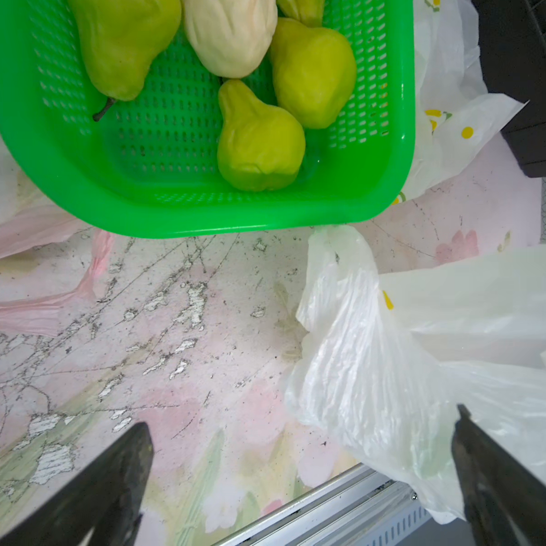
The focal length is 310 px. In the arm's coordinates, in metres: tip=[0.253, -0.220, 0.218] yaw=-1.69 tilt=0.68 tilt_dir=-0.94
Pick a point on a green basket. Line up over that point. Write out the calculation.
Green basket: pixel (128, 171)
Where the gripper would land: (185, 321)
Gap right in the picture ≈ -0.041 m
Gap up in the picture ≈ 0.117 m
Picture right, in the arm's axes = (cos(yaw), sin(yaw)) = (cos(-1.69), sin(-1.69)) = (-0.119, -0.993)
Picture up, in the arm's axes = (-sin(yaw), cos(yaw)) = (0.993, -0.119)
Move = gap right × picture right + gap up × picture up = -0.041 × (-0.119, -0.993) + 0.117 × (0.993, -0.119) = (0.121, 0.027) m
Target = tip + move = (0.253, -0.220) + (0.121, 0.027) = (0.374, -0.193) m
Length of the move = √(0.121² + 0.027²) = 0.124 m
Lined up before moving (within 0.02 m)? 0.124 ≥ 0.02, so no
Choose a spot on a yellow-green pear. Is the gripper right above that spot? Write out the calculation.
Yellow-green pear: pixel (261, 144)
Where the gripper would land: (185, 321)
Gap right in the picture ≈ 0.043 m
Gap up in the picture ≈ 0.130 m
Picture right, in the arm's axes = (cos(yaw), sin(yaw)) = (cos(-1.69), sin(-1.69)) = (-0.119, -0.993)
Picture up, in the arm's axes = (-sin(yaw), cos(yaw)) = (0.993, -0.119)
Move = gap right × picture right + gap up × picture up = 0.043 × (-0.119, -0.993) + 0.130 × (0.993, -0.119) = (0.124, -0.058) m
Target = tip + move = (0.253, -0.220) + (0.124, -0.058) = (0.377, -0.278) m
Length of the move = √(0.124² + (-0.058)²) = 0.137 m
Lined up (within 0.02 m)? 0.137 ≥ 0.02, so no
